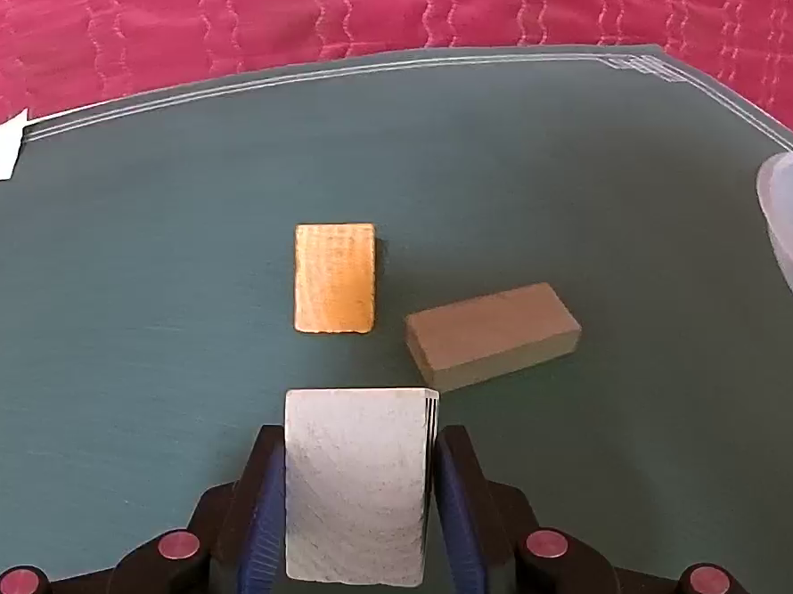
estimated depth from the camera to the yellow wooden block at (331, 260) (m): 0.209
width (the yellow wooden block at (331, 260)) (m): 0.030
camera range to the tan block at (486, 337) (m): 0.188
